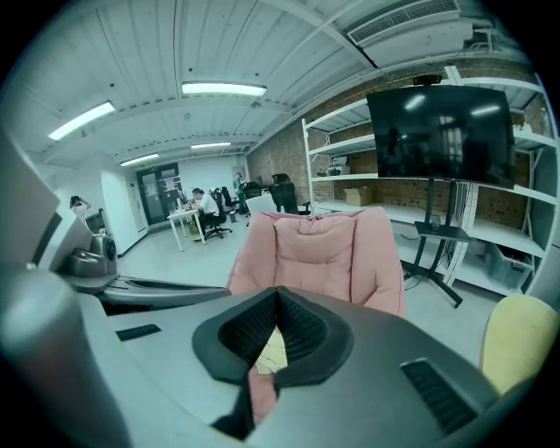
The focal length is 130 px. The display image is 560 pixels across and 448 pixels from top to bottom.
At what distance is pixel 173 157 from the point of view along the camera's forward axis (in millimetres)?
3788

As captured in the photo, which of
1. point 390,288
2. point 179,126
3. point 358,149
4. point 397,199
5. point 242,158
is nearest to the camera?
point 390,288

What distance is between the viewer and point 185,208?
94.76 inches

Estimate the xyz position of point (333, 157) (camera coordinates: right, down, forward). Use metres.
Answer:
(0.982, -1.139, 2.123)

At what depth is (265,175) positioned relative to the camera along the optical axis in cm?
447.2

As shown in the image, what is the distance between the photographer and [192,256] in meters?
2.13

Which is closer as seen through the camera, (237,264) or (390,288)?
(390,288)

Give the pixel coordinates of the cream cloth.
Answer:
[271, 352]

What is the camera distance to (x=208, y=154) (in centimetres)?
450.2

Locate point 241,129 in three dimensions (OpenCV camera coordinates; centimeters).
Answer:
(-115.6, -287.4, 361.7)

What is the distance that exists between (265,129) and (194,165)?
3045 millimetres

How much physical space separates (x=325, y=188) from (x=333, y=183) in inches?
9.19

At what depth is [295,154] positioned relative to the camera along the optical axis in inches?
119.59

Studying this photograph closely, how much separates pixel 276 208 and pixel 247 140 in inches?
137.43

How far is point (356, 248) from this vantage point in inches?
19.45

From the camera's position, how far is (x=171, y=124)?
2.18m

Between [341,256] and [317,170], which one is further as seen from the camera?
[317,170]

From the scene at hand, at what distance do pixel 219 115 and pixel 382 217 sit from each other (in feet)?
12.15
